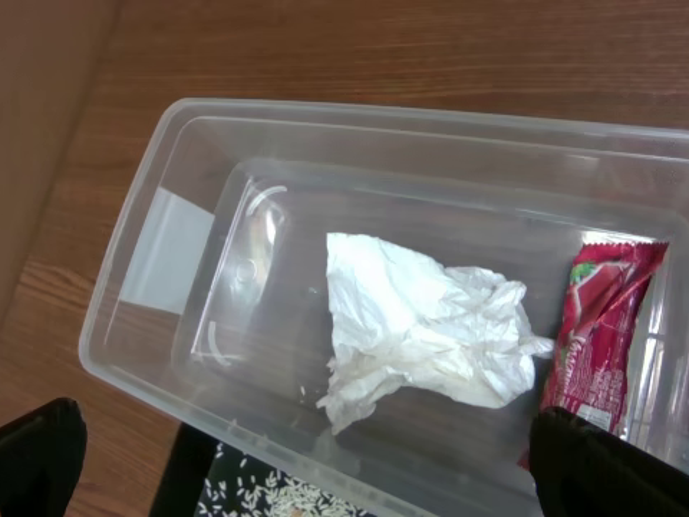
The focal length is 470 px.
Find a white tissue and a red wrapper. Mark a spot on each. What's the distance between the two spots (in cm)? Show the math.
White tissue: at (431, 332), depth ~ 27.1 cm
Red wrapper: at (613, 270), depth ~ 25.4 cm
Offset across the image ~ 10.3 cm
Depth offset = 27.1 - 25.4 = 1.7 cm
Straight-line distance = sqrt(offset across the image**2 + depth offset**2) = sqrt(10.3**2 + 1.7**2) = 10.4 cm
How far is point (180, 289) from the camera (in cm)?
35.1
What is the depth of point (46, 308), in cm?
47.2
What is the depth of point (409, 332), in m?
0.275
